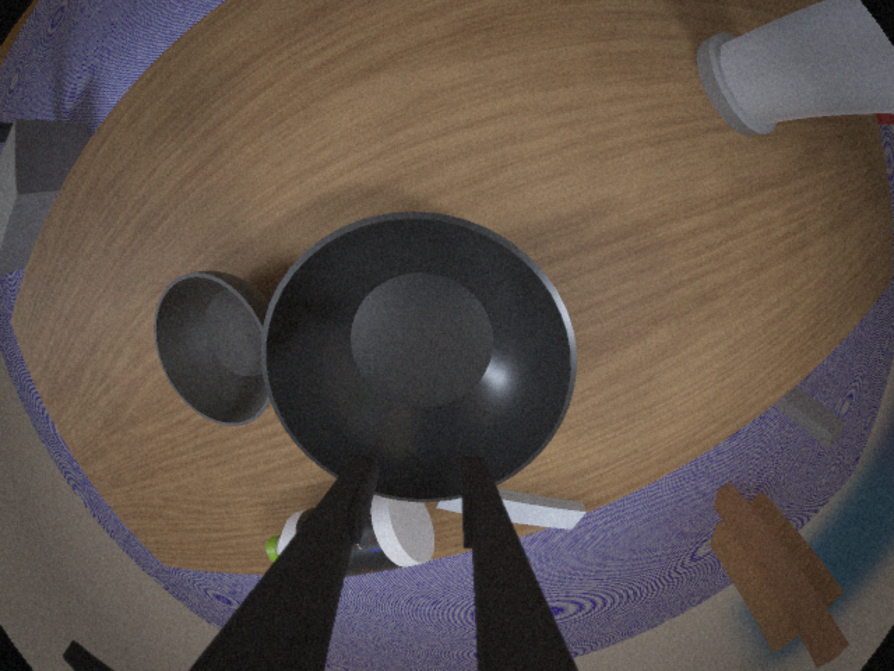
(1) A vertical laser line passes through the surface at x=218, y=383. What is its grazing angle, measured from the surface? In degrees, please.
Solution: 29
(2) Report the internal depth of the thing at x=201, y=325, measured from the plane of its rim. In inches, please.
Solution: 1.6
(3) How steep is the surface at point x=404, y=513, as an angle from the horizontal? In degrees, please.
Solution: 90
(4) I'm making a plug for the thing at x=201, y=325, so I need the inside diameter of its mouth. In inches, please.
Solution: 3.8
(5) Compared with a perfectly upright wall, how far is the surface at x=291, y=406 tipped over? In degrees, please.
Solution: 9
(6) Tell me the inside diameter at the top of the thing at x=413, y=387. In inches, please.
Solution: 6.0
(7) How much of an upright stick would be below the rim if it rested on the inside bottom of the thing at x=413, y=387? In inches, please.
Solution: 2.2
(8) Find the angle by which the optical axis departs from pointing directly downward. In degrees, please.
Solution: 19
